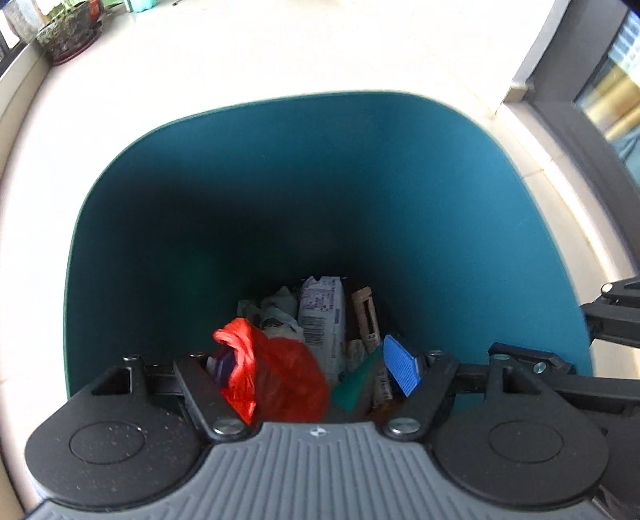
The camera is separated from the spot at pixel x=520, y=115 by 54.4 cm.
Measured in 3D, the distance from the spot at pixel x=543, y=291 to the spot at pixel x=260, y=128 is 19.1 cm.
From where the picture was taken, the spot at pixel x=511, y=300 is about 16.8 cm away.
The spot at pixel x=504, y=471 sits 3.9 cm from the camera.
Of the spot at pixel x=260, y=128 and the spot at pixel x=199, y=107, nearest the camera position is the spot at pixel x=260, y=128.
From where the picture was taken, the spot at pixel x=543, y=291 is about 13.7 cm away.
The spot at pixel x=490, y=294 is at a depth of 19.0 cm.
